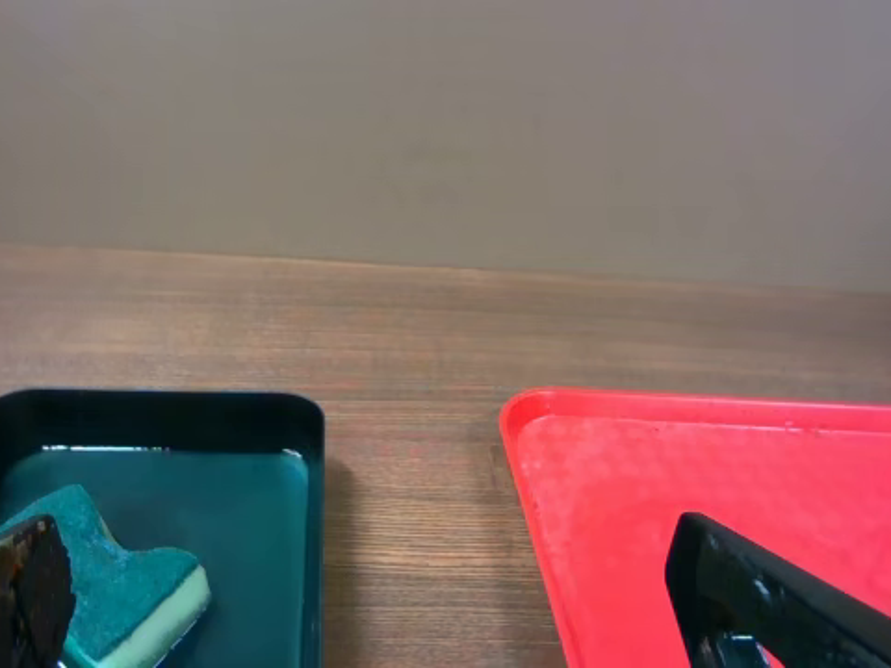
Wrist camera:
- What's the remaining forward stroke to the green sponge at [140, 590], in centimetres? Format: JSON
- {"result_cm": 9.7}
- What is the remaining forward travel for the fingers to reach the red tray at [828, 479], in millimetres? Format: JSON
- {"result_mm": 222}
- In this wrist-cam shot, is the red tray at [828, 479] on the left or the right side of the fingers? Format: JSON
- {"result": "right"}
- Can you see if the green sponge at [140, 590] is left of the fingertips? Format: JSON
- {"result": true}
